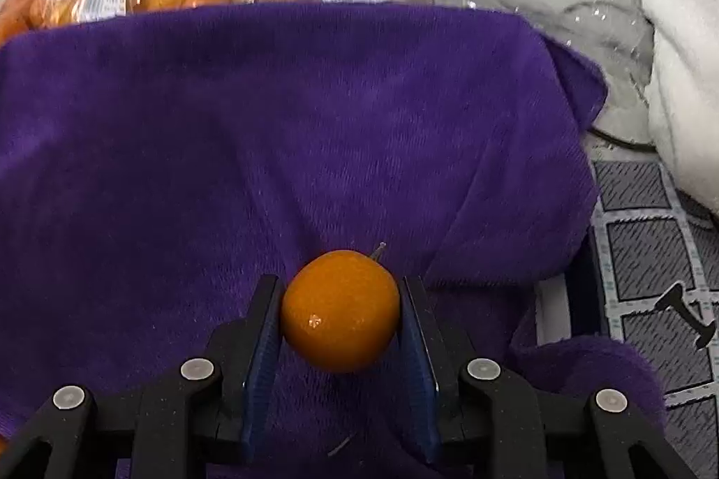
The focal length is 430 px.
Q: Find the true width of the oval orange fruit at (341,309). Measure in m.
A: ~0.029 meters
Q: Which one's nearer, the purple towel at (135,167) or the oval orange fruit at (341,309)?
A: the oval orange fruit
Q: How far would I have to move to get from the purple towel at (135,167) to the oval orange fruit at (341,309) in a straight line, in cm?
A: ~13.3 centimeters
